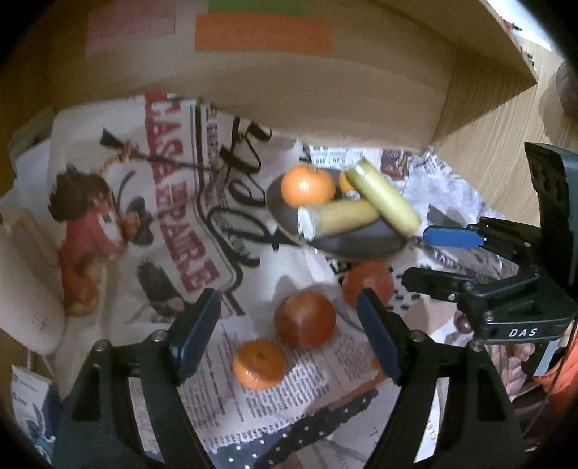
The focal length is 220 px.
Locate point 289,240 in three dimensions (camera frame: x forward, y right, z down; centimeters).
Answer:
(24.7, 0.0, 0.9)

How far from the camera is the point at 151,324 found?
0.15 m

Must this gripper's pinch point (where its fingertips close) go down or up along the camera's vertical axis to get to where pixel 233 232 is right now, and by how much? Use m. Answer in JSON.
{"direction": "up", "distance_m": 0.034}

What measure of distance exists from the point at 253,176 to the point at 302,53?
0.21 meters

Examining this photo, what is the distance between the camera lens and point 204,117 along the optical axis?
0.641ft

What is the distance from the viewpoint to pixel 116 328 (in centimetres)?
13.4

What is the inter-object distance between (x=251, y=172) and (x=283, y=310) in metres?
0.21

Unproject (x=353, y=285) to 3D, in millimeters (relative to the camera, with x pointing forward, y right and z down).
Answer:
(184, 56, 46)

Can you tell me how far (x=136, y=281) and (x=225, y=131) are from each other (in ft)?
0.61

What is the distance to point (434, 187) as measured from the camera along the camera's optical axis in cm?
41.5

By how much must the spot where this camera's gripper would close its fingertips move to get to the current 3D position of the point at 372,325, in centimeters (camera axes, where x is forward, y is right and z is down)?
(-4.1, 3.8, 0.8)

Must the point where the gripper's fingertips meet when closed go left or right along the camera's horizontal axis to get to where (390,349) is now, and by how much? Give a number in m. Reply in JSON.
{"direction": "right", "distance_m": 0.039}

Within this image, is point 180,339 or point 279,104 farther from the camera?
point 279,104

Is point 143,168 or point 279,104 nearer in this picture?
point 143,168

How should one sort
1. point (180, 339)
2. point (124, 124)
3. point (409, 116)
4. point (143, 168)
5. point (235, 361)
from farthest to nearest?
point (409, 116) > point (143, 168) > point (124, 124) > point (235, 361) > point (180, 339)

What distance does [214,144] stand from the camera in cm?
21.9

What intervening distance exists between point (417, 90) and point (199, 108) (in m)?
0.42

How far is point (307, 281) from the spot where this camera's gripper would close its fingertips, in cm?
8.7

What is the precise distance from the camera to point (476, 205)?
347 millimetres

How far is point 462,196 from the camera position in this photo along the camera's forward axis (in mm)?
379

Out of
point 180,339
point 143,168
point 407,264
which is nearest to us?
point 180,339

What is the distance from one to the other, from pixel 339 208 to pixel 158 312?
20.8 cm

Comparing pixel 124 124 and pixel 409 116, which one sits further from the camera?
pixel 409 116

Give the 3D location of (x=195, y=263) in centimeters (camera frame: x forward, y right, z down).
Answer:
(21.0, -9.5, 3.1)

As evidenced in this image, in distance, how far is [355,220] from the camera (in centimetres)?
23.9

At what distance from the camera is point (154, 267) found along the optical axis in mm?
196

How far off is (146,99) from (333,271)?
0.33 metres
